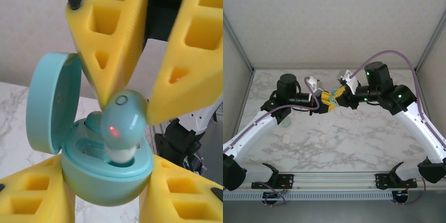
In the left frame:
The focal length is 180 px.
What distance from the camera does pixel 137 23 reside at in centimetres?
6.8

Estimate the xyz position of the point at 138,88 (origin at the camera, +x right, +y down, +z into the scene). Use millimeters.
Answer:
(112, -97, 767)

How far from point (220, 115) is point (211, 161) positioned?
32.4 cm

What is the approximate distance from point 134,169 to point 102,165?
0.44 inches

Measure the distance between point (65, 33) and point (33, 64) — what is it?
191mm

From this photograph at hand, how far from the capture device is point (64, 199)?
0.215ft

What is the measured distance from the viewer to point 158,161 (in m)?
0.078

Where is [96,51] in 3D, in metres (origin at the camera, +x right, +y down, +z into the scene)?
(-0.005, -0.020, 0.060)

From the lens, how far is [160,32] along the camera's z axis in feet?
0.391

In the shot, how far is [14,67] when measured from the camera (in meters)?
0.722

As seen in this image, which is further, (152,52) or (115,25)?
(152,52)

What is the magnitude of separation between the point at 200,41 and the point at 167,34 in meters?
0.063

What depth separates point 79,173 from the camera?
6.2 cm

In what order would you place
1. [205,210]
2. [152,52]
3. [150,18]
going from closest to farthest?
1. [205,210]
2. [150,18]
3. [152,52]

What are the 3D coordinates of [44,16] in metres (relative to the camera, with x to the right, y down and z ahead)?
(-0.229, -0.324, 0.605)

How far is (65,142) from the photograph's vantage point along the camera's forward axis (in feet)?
0.245

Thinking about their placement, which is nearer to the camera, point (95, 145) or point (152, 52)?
point (95, 145)

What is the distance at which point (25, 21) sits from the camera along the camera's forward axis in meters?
0.617

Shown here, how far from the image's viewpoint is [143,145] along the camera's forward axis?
0.082m

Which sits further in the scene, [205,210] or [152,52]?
[152,52]

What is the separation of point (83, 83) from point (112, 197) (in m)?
0.710

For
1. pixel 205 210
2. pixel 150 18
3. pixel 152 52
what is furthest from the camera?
pixel 152 52
